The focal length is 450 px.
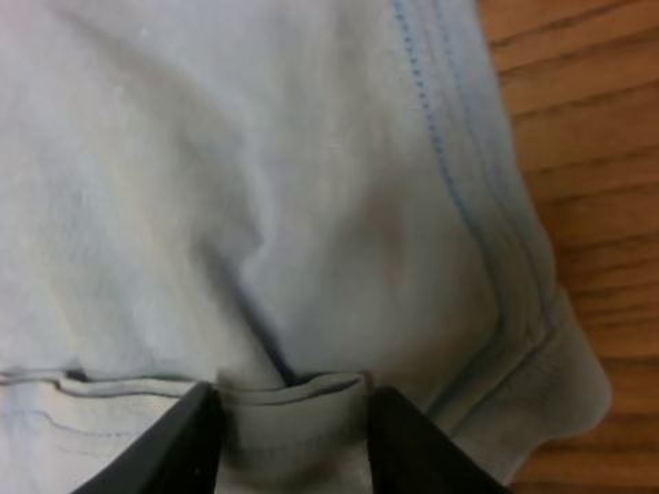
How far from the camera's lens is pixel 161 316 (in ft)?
0.38

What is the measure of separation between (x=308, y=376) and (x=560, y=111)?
8.2 cm

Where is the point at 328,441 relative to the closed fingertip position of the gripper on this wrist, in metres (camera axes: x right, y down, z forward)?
(0.008, 0.012, 0.012)

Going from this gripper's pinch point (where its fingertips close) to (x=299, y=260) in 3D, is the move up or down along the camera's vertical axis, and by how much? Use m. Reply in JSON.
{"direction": "up", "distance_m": 0.031}

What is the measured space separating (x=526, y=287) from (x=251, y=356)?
0.07 meters

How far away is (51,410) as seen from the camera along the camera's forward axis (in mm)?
122

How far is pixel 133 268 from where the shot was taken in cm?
11.7

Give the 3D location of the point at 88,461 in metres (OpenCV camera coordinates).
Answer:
(-0.069, 0.061, 0.121)

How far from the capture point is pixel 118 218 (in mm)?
117

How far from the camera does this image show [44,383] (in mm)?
123

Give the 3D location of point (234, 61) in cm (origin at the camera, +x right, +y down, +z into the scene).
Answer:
(-2.4, -4.7, 11.0)

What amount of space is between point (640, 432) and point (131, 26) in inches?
6.10

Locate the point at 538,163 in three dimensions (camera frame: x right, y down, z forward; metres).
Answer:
(0.045, -0.018, 0.100)

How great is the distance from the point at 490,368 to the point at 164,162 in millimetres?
93

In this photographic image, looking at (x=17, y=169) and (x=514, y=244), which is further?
(x=17, y=169)

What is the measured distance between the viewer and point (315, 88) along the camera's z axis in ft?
0.35

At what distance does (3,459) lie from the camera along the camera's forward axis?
0.417 feet

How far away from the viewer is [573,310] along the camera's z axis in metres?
0.10

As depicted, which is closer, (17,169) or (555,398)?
(555,398)

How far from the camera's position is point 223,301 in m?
0.11

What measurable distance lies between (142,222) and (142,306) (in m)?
0.02

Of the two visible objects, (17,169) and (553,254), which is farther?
(17,169)

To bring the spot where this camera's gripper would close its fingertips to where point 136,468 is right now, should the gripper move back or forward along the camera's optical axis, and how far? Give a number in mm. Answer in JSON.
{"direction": "back", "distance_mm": 37}

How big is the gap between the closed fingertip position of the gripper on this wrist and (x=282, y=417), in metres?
0.01
